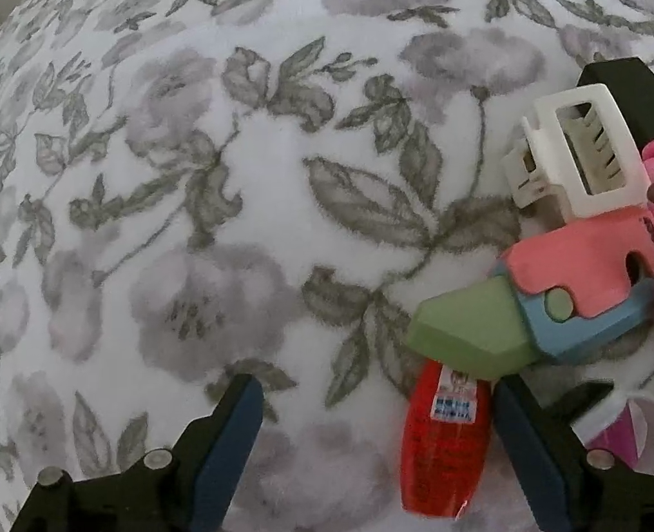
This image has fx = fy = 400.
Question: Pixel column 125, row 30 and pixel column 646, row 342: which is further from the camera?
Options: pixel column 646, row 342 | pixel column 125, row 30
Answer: pixel column 125, row 30

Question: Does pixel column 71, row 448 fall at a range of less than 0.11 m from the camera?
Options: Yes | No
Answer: No

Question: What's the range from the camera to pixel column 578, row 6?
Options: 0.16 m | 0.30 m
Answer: 0.16 m

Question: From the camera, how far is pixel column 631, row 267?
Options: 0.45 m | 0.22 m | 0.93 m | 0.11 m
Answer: 0.11 m

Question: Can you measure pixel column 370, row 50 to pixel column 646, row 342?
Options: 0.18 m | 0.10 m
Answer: 0.18 m

